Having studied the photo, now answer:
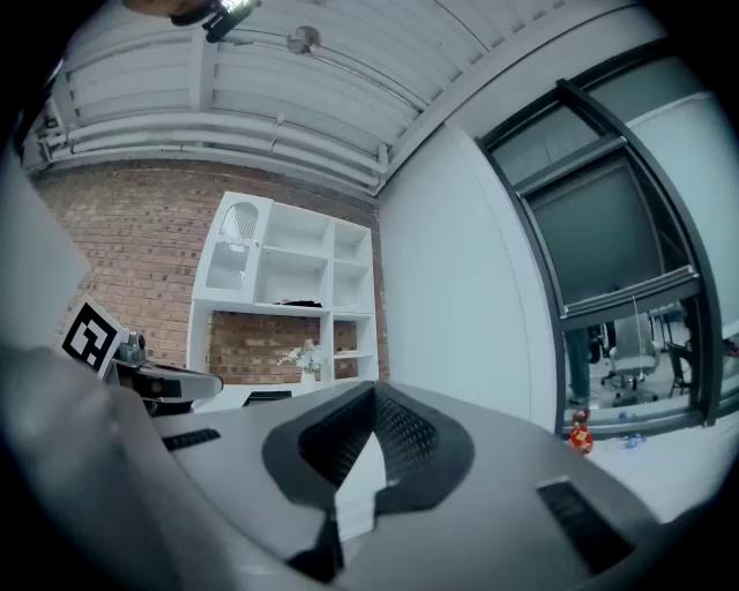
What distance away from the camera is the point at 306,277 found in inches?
44.90

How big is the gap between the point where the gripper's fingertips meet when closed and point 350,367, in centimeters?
120.8

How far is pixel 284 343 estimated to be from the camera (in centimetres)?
102.1

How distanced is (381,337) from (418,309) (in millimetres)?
420

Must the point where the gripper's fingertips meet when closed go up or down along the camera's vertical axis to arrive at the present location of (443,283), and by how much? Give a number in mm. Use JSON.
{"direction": "up", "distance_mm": 120}

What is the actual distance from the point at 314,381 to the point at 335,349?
412 mm

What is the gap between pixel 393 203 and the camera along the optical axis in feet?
5.08

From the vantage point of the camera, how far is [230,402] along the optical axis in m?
0.56

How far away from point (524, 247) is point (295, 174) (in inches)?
70.07

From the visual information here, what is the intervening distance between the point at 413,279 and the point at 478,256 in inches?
19.29

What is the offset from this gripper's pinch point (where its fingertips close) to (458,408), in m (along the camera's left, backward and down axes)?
(-0.051, 0.032, 0.005)

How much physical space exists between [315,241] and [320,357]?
851 mm

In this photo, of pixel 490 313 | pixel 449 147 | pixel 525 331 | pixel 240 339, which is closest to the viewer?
pixel 525 331

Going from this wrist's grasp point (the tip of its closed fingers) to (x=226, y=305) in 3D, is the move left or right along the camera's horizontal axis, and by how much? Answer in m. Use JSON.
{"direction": "left", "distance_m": 0.708}

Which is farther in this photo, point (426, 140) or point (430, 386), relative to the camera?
point (426, 140)

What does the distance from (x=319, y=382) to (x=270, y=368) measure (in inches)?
12.42

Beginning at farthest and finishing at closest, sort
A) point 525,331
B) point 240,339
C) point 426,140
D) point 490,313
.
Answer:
point 426,140, point 240,339, point 490,313, point 525,331

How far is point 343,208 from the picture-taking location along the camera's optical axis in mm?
1542

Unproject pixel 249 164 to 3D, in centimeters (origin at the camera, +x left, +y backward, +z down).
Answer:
(105.6, -110.4, -111.7)

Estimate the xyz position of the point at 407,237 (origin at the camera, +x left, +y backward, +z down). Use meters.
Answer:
(-0.272, -1.346, -0.459)

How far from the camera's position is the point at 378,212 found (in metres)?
1.76

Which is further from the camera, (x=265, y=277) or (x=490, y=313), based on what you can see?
(x=265, y=277)

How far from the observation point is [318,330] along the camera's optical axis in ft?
3.80

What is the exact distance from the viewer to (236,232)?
73.5cm

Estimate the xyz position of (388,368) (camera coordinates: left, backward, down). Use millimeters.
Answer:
(-127, -1361, 611)

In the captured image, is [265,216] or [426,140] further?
[426,140]

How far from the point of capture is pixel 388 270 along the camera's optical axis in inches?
59.46
